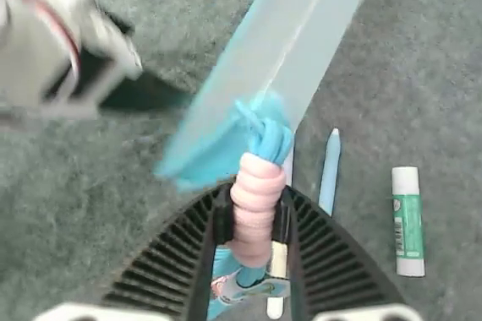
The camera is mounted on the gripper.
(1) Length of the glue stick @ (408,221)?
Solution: around 8.1 centimeters
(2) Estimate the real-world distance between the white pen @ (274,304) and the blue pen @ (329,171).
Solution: around 10.3 centimeters
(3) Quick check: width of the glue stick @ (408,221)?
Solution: around 2.0 centimeters
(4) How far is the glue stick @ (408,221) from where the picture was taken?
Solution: around 28.8 centimeters
